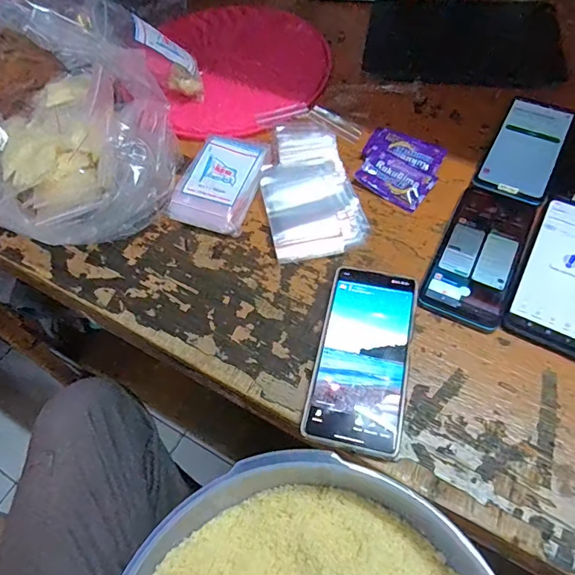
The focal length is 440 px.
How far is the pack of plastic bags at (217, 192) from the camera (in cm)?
49.0
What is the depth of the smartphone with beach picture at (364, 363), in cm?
39.0
